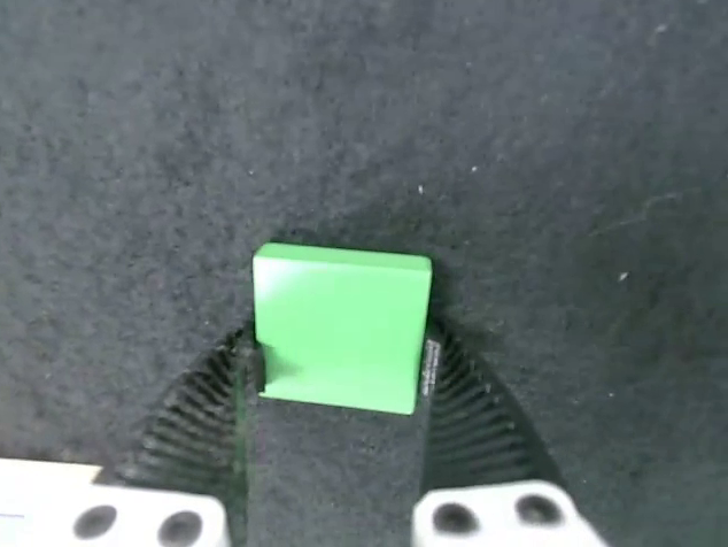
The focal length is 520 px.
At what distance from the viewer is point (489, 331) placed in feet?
0.398

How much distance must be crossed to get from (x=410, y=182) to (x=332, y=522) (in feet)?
0.331

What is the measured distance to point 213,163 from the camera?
0.105 m

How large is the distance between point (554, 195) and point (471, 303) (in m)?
0.029

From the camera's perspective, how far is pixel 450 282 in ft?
0.381

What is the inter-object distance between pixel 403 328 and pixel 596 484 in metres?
0.078

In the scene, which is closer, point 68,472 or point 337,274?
point 337,274

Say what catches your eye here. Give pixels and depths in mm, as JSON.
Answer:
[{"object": "green square", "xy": [339, 324], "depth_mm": 108}]

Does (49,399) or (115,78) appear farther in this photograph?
(49,399)

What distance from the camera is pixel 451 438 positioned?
0.092 m

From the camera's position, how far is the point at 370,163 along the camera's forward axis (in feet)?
0.344

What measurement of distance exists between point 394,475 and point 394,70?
0.102m

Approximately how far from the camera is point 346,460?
13.9cm

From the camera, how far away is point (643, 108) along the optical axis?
0.325 ft

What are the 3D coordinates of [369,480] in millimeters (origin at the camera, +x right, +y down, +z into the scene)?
(1, 56, 143)

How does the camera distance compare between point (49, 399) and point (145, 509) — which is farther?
point (49, 399)

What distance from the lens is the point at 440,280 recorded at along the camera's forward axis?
0.116 m

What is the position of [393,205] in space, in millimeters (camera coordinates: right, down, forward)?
(6, -14, 109)
